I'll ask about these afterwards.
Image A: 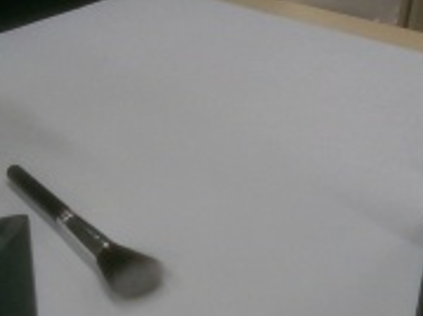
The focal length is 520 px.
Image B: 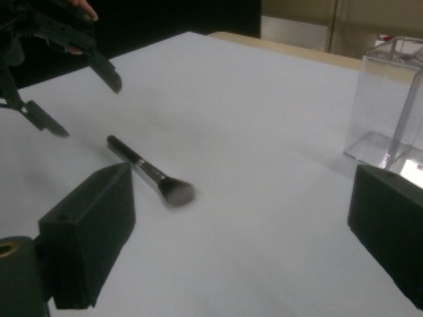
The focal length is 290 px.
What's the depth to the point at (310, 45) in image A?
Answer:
50.2 cm
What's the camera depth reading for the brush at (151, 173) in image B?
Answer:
28.5 cm
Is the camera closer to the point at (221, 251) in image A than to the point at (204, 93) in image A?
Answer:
Yep
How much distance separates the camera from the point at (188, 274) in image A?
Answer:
26.0 cm
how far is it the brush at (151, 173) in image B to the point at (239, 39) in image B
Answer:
51.3 cm
